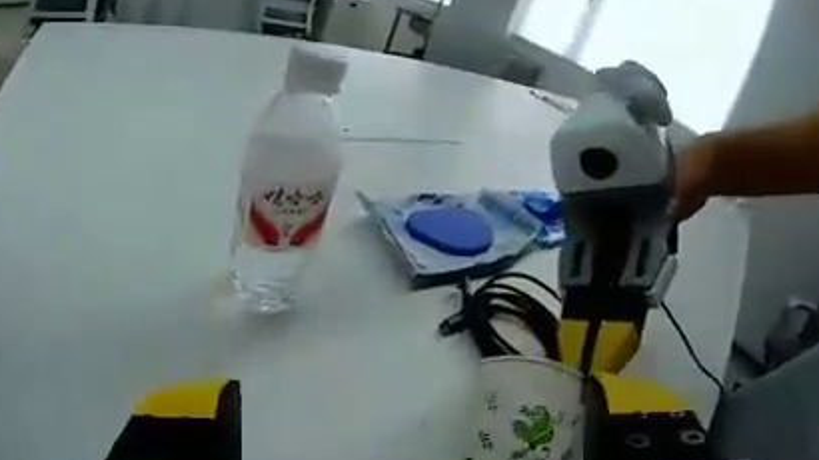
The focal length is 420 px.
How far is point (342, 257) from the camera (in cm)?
35.9
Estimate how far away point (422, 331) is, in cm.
31.5
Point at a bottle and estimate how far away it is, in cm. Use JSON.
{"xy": [292, 163], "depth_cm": 21.9}
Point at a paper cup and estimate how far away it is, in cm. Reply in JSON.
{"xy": [528, 407], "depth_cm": 18.8}
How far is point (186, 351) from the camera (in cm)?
22.0
